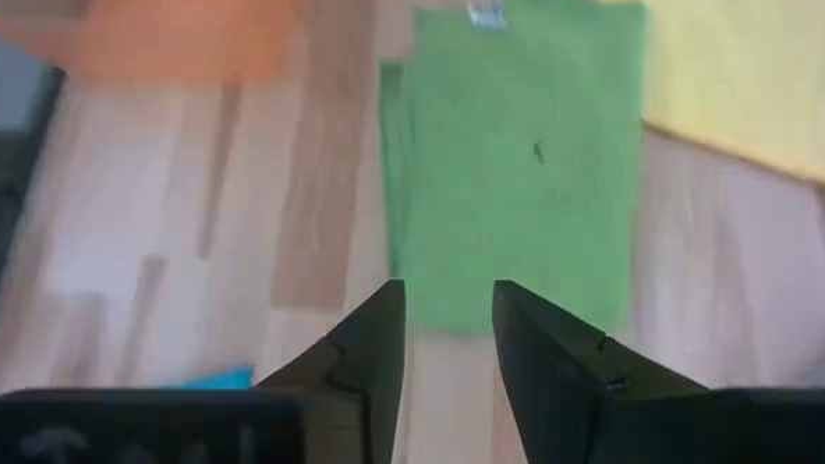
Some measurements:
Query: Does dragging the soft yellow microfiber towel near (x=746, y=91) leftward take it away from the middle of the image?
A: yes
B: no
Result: B
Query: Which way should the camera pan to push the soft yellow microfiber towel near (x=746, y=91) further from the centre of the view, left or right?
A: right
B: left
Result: B
